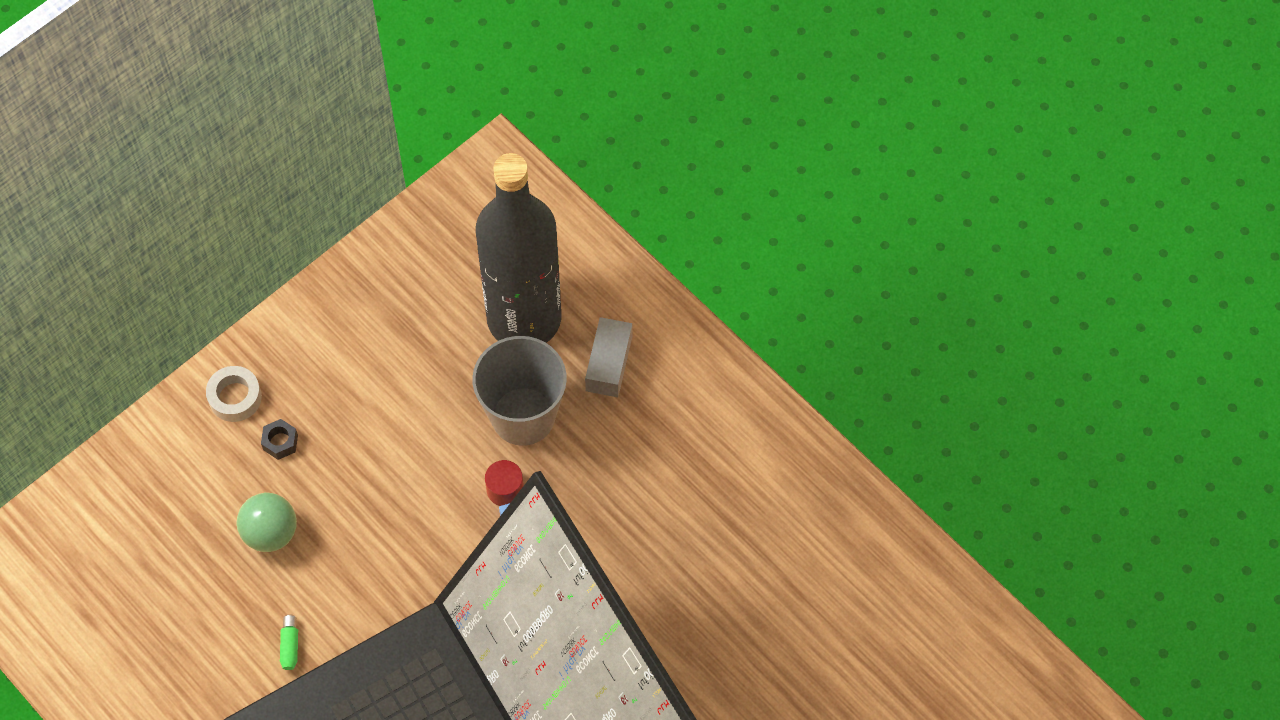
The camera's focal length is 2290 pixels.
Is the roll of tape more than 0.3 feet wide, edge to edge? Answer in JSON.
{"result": false}
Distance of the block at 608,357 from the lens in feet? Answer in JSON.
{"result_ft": 7.4}
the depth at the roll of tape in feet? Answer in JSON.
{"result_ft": 7.5}
